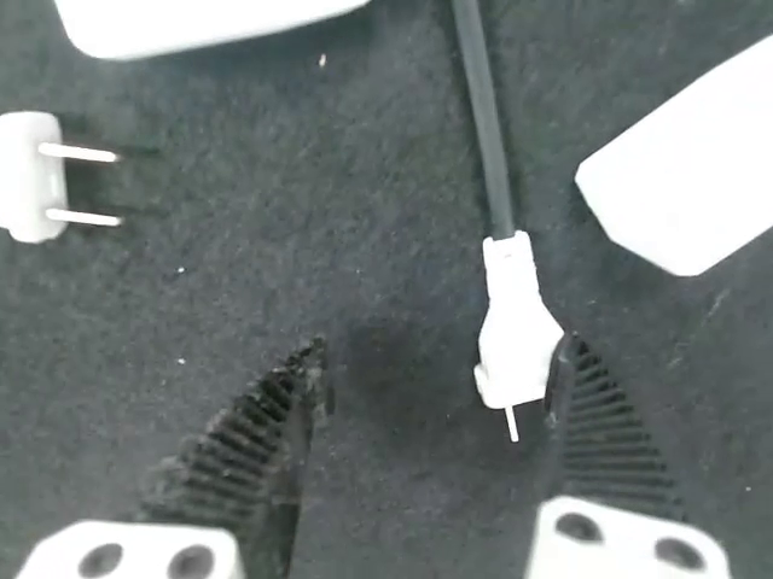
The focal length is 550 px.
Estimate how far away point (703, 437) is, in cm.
14.7
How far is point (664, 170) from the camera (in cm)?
10.6
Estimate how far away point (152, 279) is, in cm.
12.4
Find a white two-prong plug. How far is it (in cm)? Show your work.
Position in the image: (36, 214)
Edges: (60, 128), (60, 233)
Size in the image = 233 - 128 = 105 px
True size ≈ 2.1 cm
Distance from the camera = focal length · true size / size in the image = 550 · 2.1 / 105 = 11.0 cm
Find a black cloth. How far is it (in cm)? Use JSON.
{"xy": [312, 193], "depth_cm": 11.9}
